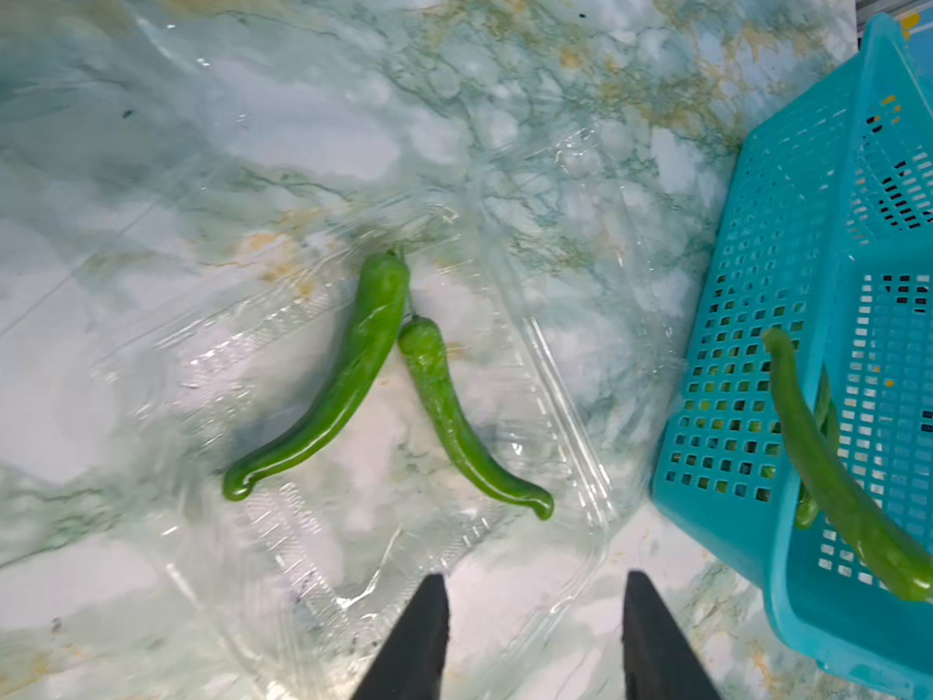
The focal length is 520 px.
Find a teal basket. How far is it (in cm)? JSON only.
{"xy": [806, 205], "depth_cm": 31.0}
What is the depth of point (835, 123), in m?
0.32
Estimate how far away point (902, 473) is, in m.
0.41
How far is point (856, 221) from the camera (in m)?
0.47
